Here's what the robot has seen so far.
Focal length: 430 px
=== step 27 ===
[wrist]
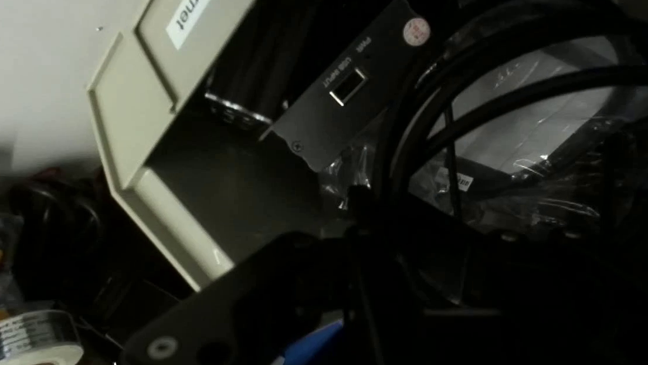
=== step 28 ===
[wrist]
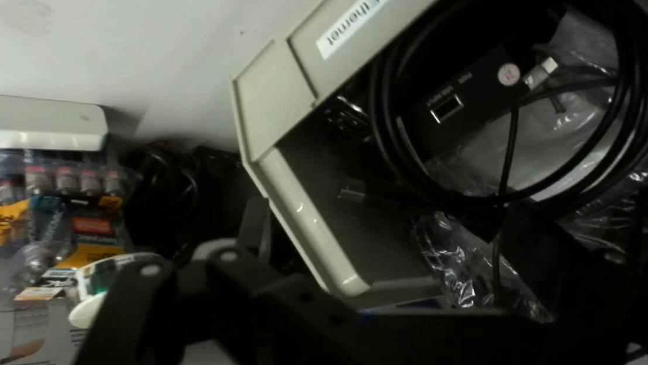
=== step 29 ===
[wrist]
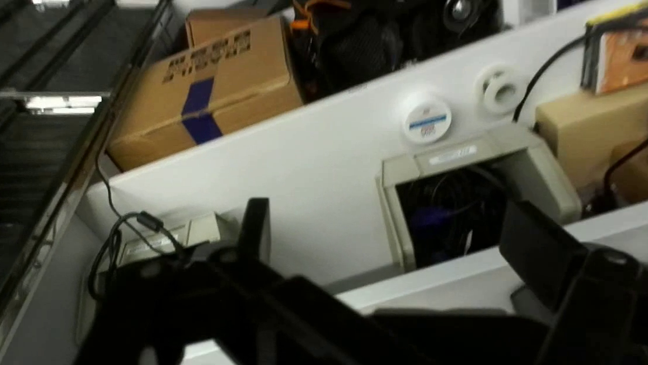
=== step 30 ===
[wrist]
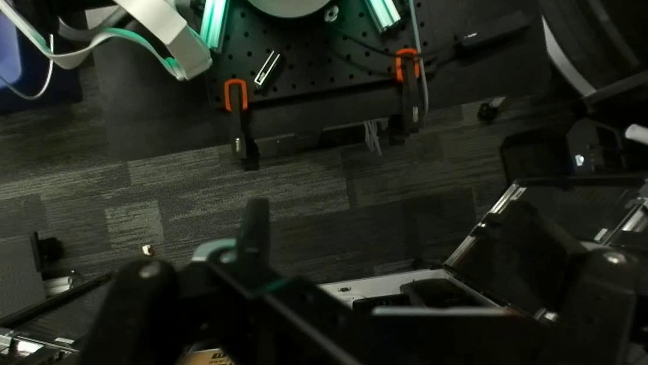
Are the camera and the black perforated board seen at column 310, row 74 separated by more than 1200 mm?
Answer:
No
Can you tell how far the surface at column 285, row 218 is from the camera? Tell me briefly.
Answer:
Somewhere near 1783 mm.
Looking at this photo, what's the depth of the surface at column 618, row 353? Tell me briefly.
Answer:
73 mm or so.
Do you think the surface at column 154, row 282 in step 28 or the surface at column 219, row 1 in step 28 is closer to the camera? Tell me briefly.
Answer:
Should be the surface at column 154, row 282 in step 28.
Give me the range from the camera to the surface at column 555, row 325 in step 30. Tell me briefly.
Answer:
Close to 80 mm.
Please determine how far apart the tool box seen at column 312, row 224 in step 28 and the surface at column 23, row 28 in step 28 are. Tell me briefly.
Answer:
Around 180 mm, point to point.
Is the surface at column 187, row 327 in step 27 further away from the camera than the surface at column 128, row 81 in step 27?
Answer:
No
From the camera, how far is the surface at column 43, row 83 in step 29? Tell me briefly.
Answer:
836 mm from the camera.
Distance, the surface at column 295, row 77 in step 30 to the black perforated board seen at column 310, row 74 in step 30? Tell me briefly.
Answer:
Roughly 19 mm in a straight line.
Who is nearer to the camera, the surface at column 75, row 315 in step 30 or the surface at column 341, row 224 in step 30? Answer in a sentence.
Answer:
The surface at column 75, row 315 in step 30 is in front.
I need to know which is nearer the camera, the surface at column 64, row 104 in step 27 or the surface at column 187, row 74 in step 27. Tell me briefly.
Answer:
The surface at column 187, row 74 in step 27.
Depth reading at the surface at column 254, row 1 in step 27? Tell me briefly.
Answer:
Roughly 150 mm.
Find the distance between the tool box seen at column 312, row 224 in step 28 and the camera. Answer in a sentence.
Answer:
I'd say 227 mm.
